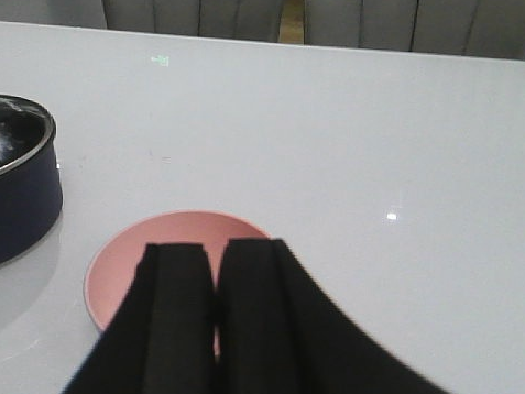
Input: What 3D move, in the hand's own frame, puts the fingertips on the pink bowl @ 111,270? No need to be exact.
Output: Shift 7 cm left, 15 cm down and 22 cm forward.
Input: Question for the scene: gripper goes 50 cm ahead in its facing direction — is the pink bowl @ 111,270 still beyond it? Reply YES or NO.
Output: NO
